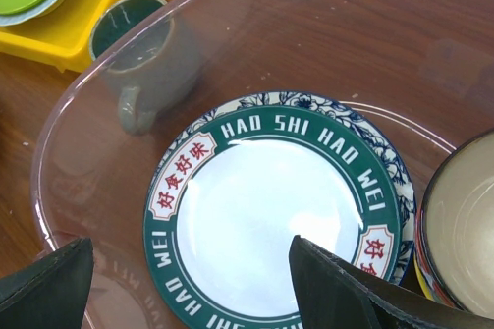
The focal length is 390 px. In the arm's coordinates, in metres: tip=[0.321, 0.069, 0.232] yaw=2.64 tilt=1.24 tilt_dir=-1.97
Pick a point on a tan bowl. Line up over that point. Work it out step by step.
Tan bowl: pixel (459, 246)
Spot straight below the gripper: (252, 293)
Error right in the image ~ 0.131 m
Error up in the image ~ 0.016 m
Image right, in the arm's axes = (cos(yaw), sin(yaw)) = (cos(2.64), sin(2.64)) = (-0.877, 0.481)
Image up, in the arm's axes = (-sin(yaw), cos(yaw)) = (-0.481, -0.877)
Move = error right * image right + error up * image up = 0.131 * (-0.877, 0.481) + 0.016 * (-0.481, -0.877) = (-0.123, 0.049) m
Target = tip + move = (0.321, 0.069) + (-0.123, 0.049) = (0.198, 0.118) m
Distance to move = sqrt((-0.123)**2 + 0.049**2) = 0.132 m
Lined up to begin with (within 0.02 m)? 0.132 >= 0.02, so no
